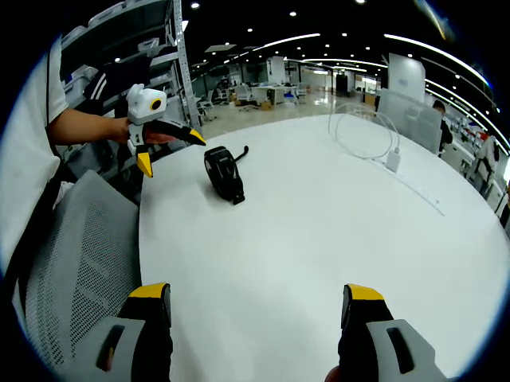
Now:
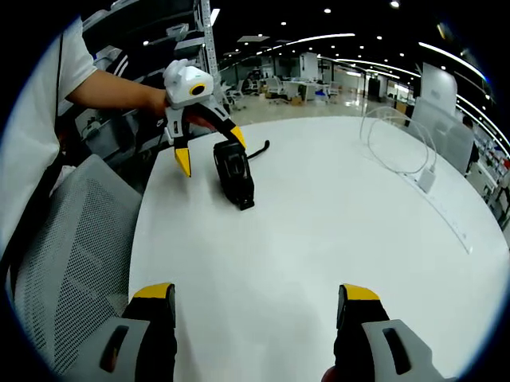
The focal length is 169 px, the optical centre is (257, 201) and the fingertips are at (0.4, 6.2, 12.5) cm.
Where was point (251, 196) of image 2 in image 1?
[242, 192]
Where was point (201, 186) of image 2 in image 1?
[194, 190]
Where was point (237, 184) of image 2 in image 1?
[228, 183]
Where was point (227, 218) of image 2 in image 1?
[221, 214]
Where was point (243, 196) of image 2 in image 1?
[234, 192]
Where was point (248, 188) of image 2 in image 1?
[238, 186]
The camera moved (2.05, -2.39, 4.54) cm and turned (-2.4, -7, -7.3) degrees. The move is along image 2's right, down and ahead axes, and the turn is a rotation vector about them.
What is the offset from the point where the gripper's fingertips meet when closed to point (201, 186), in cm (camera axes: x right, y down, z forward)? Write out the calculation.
Match in image 1: (194, 190)
Lens distortion: too large to triangulate
Estimated depth ≈ 31.9 cm
Right of the camera ≈ -11.1 cm
Down from the camera ≈ -3.0 cm
From the fingertips = (right, down, depth) − fingertips = (-11.1, -3.0, 31.9) − (0.4, 6.2, 12.5) = (-11.5, -9.2, 19.4) cm
Between the fingers? no
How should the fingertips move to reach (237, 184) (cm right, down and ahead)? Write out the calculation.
Match in image 1: (228, 183)
Lens distortion: small
With the camera's turn undone = (228, 183) rotated by (2.4, 7, 7.3) degrees = (252, 174)
Disparity in x = 252 − 237 = 15 px
Pixels from centre = 252 − 257 = -5 px
Depth = (focal length × move right − pixels from centre × move ahead) ÷ disparity = (169 × 2.05 − (-5) × 4.54) ÷ 15 = (346.45 − (-22.7)) ÷ 15 = 369.15 ÷ 15 = 24.6 cm
Right of the camera ≈ -3.0 cm
Down from the camera ≈ -2.6 cm
From the fingertips = (right, down, depth) − fingertips = (-3.0, -2.6, 24.6) − (0.4, 6.2, 12.5) = (-3.4, -8.8, 12.1) cm
Between the fingers? no
